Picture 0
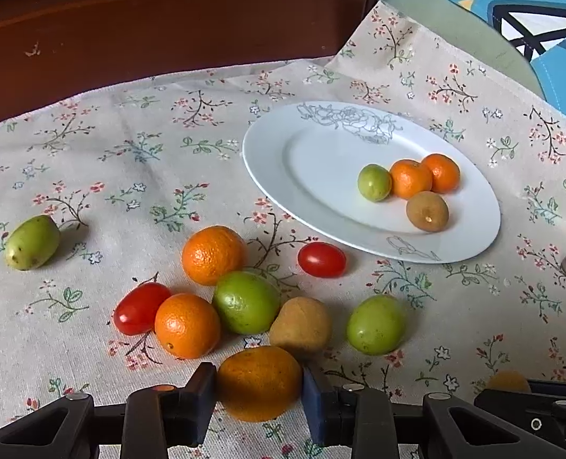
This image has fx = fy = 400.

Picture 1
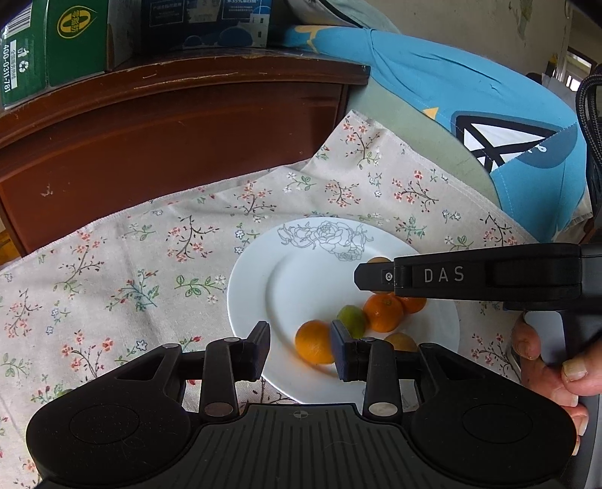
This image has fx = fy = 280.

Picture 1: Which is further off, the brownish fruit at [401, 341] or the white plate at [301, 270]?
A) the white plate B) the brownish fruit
A
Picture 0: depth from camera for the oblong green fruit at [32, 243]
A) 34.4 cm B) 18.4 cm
B
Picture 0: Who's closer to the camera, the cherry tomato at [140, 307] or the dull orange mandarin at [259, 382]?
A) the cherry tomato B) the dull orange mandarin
B
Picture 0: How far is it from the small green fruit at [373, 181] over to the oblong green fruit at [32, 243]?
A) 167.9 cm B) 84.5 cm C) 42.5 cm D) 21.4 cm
D
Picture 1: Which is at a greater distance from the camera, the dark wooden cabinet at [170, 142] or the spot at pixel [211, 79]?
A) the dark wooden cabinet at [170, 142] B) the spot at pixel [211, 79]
A
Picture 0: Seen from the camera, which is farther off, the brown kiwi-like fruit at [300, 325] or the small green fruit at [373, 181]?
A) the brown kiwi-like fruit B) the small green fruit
B
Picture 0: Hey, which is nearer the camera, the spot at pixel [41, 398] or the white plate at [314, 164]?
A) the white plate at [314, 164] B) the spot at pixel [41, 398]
B
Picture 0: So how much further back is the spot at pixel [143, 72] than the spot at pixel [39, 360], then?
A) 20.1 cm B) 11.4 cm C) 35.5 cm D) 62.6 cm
A
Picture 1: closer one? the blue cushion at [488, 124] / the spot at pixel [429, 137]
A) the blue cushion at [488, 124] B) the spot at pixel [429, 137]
A
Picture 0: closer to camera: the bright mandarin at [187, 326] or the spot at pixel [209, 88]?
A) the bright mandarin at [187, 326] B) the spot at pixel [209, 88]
A
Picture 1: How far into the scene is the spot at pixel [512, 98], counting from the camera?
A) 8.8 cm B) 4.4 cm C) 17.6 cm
C
